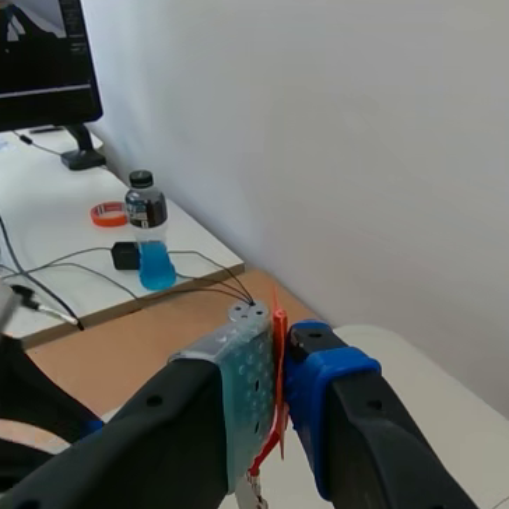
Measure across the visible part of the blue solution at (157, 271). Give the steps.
Real size ≈ 9.4 cm
Endpoints: (156, 241), (158, 289)
Size in pixels = √((158 - 156)² + (289 - 241)²) = 48 px
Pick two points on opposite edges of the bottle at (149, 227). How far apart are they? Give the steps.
Real size ≈ 22.6 cm
Endpoints: (141, 171), (158, 289)
Size in pixels = √((158 - 141)² + (289 - 171)²) = 119 px
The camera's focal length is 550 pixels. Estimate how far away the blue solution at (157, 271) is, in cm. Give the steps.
Depth = focal length × real size / size in pixels = 550 × 9.4 / 48 = 107.7 cm
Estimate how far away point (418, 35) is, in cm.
63.2
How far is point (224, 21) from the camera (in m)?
0.93
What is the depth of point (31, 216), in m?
1.25
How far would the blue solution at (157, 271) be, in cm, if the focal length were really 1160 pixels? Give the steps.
Depth = focal length × real size / size in pixels = 1160 × 9.4 / 48 = 227.2 cm
